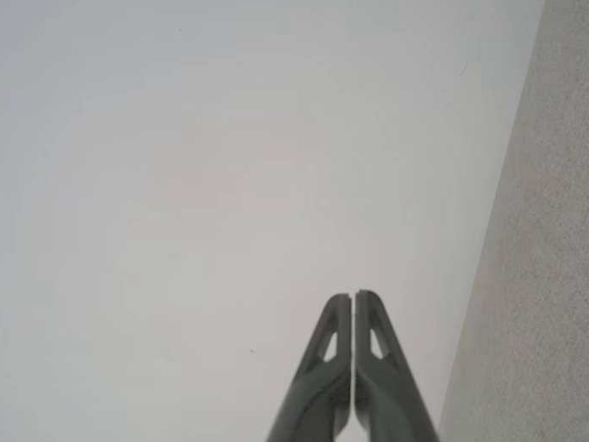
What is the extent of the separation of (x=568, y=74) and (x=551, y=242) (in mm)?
110

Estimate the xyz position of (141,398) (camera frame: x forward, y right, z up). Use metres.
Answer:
(0.684, -0.241, -0.281)

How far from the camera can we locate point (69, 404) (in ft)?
2.263

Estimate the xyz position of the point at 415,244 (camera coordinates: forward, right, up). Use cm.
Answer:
(56.9, 16.8, -3.3)

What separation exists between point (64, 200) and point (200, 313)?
0.760 ft

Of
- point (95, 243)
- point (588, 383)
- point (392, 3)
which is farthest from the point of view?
point (95, 243)

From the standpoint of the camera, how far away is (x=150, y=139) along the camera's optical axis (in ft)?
1.745

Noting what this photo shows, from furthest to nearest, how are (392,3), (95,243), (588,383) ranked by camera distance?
(95,243), (392,3), (588,383)

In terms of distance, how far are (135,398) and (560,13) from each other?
0.735 metres

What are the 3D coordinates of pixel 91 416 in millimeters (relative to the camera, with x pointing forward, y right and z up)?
(697, -324, -313)

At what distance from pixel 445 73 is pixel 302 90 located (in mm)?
170

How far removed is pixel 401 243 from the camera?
1.870 ft

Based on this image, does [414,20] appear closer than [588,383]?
No

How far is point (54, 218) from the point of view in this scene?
22.54 inches

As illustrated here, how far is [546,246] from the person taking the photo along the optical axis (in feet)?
0.867

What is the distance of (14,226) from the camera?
0.579 m

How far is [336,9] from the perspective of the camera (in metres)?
0.465

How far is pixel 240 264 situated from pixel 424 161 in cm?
28.5

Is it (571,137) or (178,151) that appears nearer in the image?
(571,137)

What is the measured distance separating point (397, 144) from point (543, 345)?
0.314m

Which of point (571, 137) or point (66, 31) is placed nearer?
point (571, 137)

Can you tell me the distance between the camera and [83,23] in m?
0.487

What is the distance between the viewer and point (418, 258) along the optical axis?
577 millimetres
